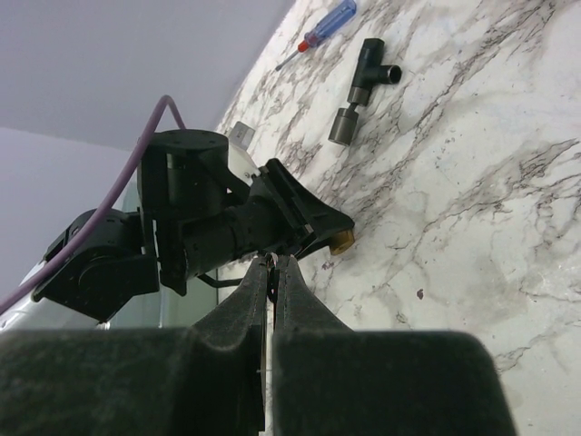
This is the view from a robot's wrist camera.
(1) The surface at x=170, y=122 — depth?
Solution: 81.1 centimetres
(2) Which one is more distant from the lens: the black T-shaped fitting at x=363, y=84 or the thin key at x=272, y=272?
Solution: the black T-shaped fitting
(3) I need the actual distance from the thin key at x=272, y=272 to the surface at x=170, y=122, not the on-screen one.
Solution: 77.9 centimetres
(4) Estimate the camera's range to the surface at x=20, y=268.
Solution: 76.0 centimetres
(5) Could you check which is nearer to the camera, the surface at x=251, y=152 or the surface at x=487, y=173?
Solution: the surface at x=487, y=173
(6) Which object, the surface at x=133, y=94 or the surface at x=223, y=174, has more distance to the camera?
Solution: the surface at x=133, y=94
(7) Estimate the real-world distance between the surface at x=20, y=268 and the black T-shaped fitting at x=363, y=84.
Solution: 80.0 centimetres
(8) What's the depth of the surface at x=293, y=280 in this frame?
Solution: 11.3 centimetres
